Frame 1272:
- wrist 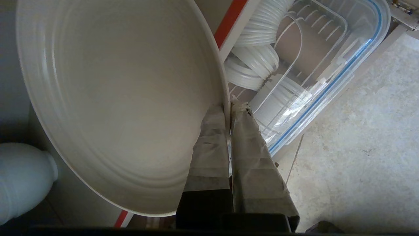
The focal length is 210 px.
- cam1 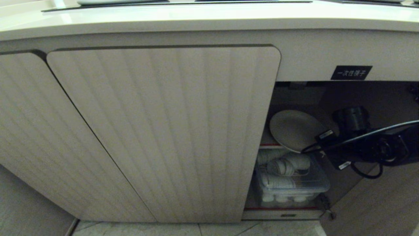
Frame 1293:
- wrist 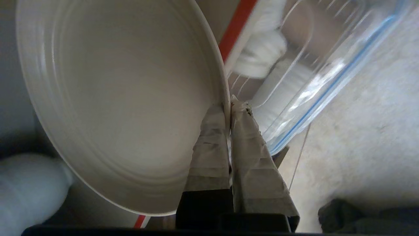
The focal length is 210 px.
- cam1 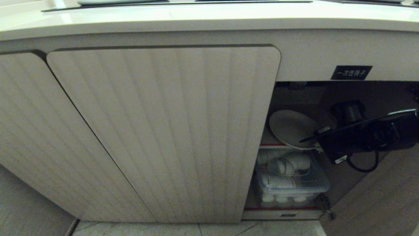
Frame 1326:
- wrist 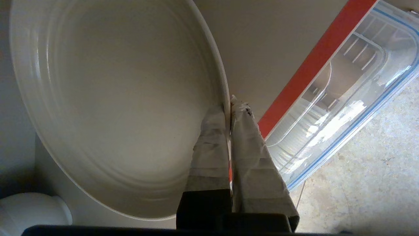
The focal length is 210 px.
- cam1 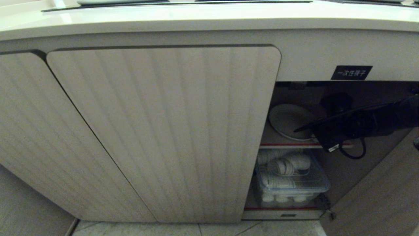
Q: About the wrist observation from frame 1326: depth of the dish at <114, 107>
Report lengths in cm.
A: 19.9
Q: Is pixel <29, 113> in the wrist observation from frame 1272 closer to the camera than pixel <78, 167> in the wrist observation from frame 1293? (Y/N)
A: N
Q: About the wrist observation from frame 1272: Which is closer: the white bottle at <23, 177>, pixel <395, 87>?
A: white bottle at <23, 177>
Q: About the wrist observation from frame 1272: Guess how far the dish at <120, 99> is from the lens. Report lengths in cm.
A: 19.9
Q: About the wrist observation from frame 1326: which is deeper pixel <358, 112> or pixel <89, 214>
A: pixel <89, 214>
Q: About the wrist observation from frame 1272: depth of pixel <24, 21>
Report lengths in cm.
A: 17.1
